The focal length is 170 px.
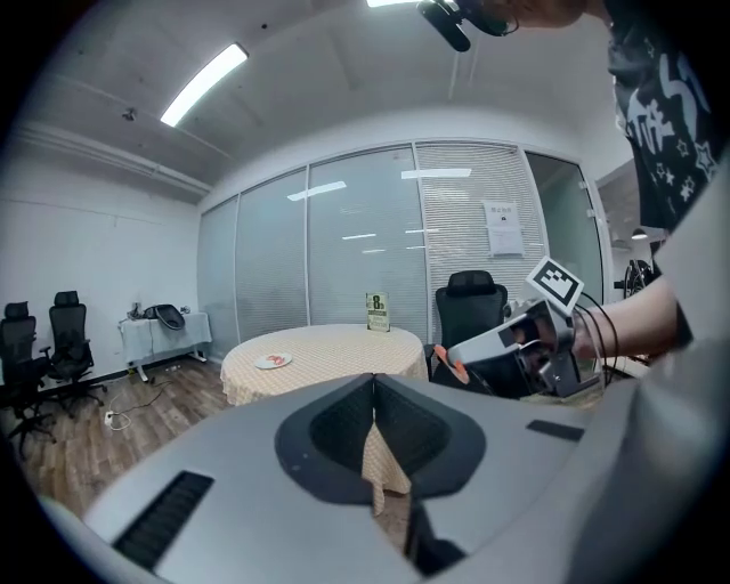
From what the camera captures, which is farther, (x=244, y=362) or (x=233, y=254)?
(x=233, y=254)

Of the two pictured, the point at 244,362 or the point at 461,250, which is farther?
the point at 461,250

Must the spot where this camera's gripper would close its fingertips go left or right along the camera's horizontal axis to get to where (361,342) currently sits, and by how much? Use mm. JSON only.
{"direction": "left", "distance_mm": 38}

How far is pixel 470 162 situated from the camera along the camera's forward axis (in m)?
1.232

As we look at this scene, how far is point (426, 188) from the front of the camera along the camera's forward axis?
133.7cm

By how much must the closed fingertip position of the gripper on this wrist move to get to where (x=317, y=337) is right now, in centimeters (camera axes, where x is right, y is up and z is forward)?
(-30.6, -23.1, 89.5)

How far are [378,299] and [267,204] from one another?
5.713 ft

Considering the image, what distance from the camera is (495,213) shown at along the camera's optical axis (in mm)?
1196

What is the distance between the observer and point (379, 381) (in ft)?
0.318

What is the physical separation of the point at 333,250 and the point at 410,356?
118.3 centimetres

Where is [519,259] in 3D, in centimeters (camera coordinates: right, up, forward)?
(128.7, 26.0, 116.3)

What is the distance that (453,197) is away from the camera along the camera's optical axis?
1286 millimetres

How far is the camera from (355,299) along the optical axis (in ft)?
4.895

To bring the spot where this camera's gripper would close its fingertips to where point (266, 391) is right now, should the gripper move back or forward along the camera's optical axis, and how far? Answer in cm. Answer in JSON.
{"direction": "forward", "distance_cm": 30.2}

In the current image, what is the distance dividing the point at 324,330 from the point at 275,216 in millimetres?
1415

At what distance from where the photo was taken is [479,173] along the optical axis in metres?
1.218

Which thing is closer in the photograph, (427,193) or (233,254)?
(427,193)

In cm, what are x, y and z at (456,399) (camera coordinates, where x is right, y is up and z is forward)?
(4.2, -5.1, 6.7)

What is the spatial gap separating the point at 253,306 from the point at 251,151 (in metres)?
2.231

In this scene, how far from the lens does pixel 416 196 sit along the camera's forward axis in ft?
4.458

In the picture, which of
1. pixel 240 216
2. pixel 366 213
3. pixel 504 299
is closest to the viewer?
pixel 504 299

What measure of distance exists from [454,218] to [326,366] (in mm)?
1427

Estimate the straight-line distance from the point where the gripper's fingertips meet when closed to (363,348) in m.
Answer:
0.717

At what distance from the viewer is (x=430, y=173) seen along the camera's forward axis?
1323mm

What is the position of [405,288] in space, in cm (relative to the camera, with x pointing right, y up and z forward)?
(31.7, 1.9, 139.4)

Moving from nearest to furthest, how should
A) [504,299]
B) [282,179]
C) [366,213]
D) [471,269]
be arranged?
[504,299] → [471,269] → [366,213] → [282,179]

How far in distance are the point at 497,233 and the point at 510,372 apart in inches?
59.12
